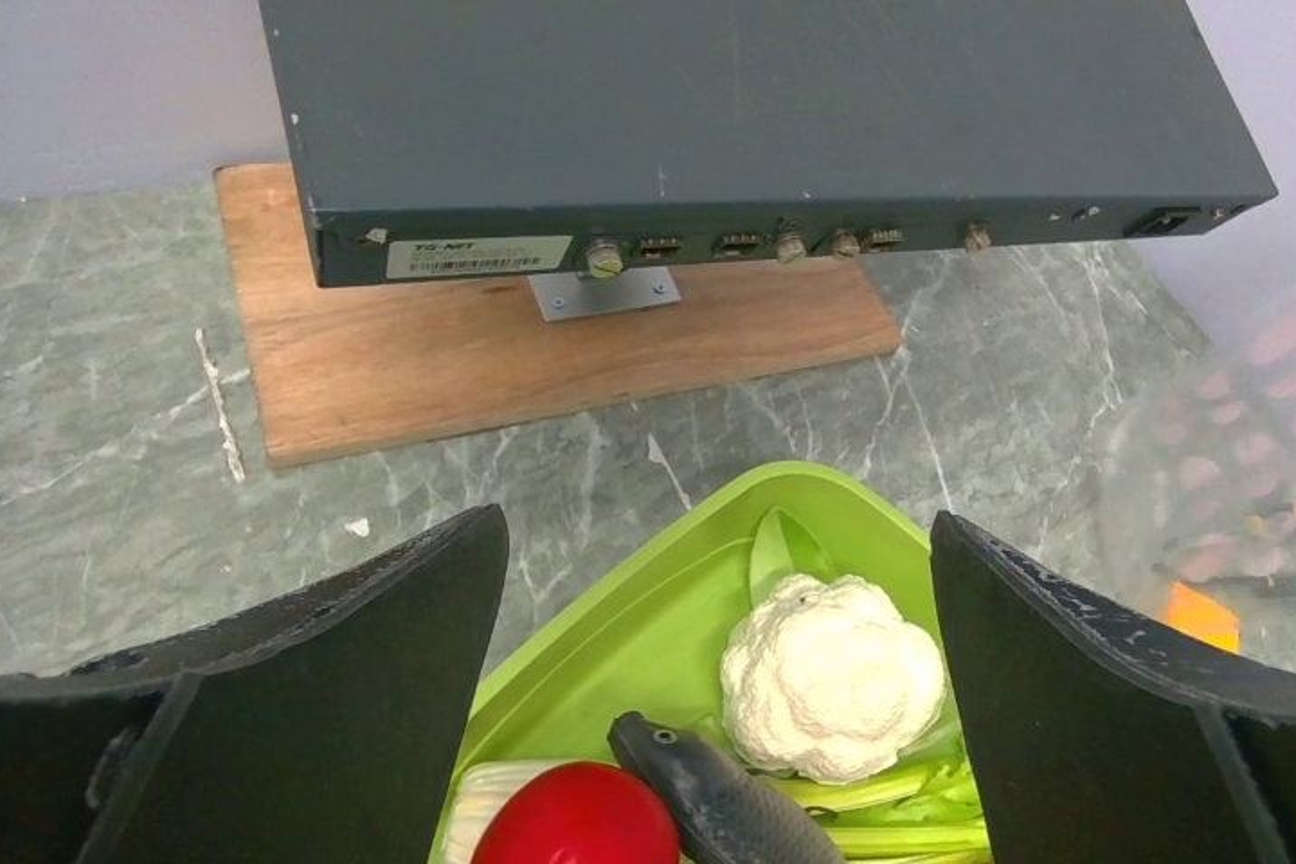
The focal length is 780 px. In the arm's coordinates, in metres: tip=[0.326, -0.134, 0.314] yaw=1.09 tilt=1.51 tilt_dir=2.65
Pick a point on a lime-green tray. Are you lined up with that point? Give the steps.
Lime-green tray: at (625, 652)
Spot straight below the gripper: (576, 758)
Offset right in the image ≈ 0.028 m
Offset up in the image ≈ 0.078 m
Image right, in the arm's axes = (cos(yaw), sin(yaw)) = (cos(1.09), sin(1.09)) = (0.462, 0.887)
Image up, in the arm's axes = (-sin(yaw), cos(yaw)) = (-0.887, 0.462)
Move = offset right * image right + offset up * image up = 0.028 * (0.462, 0.887) + 0.078 * (-0.887, 0.462) = (-0.056, 0.061) m
Target = tip + move = (0.326, -0.134) + (-0.056, 0.061) = (0.270, -0.073) m
Length of the move = sqrt((-0.056)^2 + 0.061^2) = 0.083 m
Lined up (within 0.02 m)? 0.083 >= 0.02, so no
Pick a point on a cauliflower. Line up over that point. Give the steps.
Cauliflower: at (832, 674)
Spot straight below the gripper: (576, 758)
Offset right in the image ≈ 0.117 m
Offset up in the image ≈ 0.052 m
Image right, in the arm's axes = (cos(yaw), sin(yaw)) = (cos(1.09), sin(1.09)) = (0.462, 0.887)
Image up, in the arm's axes = (-sin(yaw), cos(yaw)) = (-0.887, 0.462)
Move = offset right * image right + offset up * image up = 0.117 * (0.462, 0.887) + 0.052 * (-0.887, 0.462) = (0.008, 0.128) m
Target = tip + move = (0.326, -0.134) + (0.008, 0.128) = (0.334, -0.006) m
Length of the move = sqrt(0.008^2 + 0.128^2) = 0.128 m
Lined up already (within 0.02 m)? 0.128 >= 0.02, so no
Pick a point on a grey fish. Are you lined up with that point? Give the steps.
Grey fish: at (742, 827)
Spot straight below the gripper: (576, 758)
Offset right in the image ≈ 0.074 m
Offset up in the image ≈ -0.018 m
Image right, in the arm's axes = (cos(yaw), sin(yaw)) = (cos(1.09), sin(1.09)) = (0.462, 0.887)
Image up, in the arm's axes = (-sin(yaw), cos(yaw)) = (-0.887, 0.462)
Move = offset right * image right + offset up * image up = 0.074 * (0.462, 0.887) + (-0.018) * (-0.887, 0.462) = (0.050, 0.057) m
Target = tip + move = (0.326, -0.134) + (0.050, 0.057) = (0.376, -0.077) m
Length of the move = sqrt(0.050^2 + 0.057^2) = 0.076 m
Lined up (within 0.02 m)? 0.076 >= 0.02, so no
